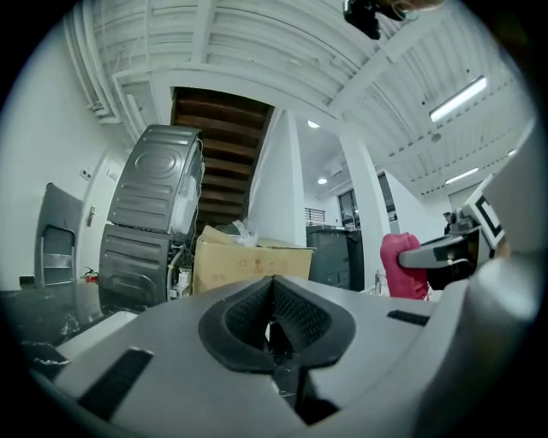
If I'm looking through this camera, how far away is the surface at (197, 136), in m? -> 0.865 m.
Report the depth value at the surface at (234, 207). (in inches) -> 95.8 in.
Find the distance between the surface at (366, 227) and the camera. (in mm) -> 1159 mm.
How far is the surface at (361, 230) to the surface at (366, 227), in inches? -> 2.7 in.
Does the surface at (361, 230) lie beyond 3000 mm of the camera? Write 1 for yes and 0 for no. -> 0
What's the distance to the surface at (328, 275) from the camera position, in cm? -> 99.2 cm.
